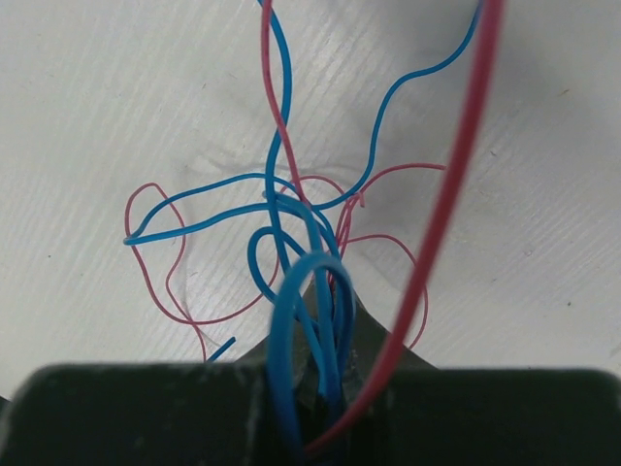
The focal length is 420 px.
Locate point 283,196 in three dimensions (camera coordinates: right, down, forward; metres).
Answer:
(-0.011, -0.015, 0.175)

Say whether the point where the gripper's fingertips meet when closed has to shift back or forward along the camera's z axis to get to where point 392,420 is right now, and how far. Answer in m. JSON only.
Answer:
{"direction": "back", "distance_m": 0.119}

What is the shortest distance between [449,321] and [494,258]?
1.41 inches

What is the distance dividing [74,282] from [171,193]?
79 mm

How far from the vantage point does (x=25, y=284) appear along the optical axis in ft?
0.727

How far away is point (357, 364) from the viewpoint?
2.94 inches

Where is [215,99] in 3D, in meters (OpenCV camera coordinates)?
(-0.037, -0.052, 0.164)

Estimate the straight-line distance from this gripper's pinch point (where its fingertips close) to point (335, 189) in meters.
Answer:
0.041

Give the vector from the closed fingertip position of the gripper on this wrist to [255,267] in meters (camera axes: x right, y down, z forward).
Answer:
(-0.031, -0.003, 0.042)

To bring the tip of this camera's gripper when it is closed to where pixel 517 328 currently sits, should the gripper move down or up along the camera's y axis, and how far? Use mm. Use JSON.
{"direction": "down", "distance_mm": 24}

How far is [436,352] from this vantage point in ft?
0.629

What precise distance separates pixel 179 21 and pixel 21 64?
72 mm

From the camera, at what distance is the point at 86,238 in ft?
0.664

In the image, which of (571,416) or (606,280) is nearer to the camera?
(571,416)

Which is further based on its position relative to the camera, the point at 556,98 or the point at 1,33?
the point at 1,33

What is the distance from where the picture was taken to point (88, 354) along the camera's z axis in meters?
0.234

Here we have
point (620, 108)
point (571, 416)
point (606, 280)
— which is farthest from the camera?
point (606, 280)

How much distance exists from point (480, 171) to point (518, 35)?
0.047m

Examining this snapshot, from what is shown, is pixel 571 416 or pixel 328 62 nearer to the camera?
pixel 571 416

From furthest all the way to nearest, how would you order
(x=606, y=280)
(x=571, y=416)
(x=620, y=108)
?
(x=606, y=280) > (x=620, y=108) > (x=571, y=416)

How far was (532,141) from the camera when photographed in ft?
0.482

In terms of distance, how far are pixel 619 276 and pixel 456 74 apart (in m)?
0.105

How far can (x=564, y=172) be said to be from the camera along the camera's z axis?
0.149m

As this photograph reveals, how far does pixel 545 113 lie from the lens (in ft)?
0.467

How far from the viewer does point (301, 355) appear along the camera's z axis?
0.081 m

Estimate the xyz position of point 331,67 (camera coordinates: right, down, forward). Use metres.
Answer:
(0.007, -0.060, 0.151)
